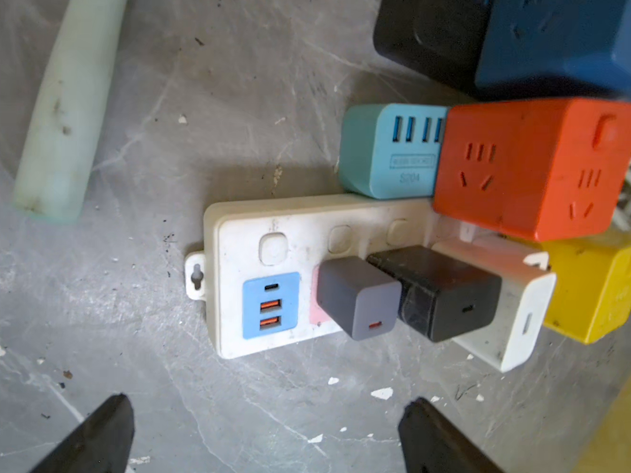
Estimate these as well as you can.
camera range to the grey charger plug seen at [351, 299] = 15.6cm
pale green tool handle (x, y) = [69, 91]
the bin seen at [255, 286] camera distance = Not in the image
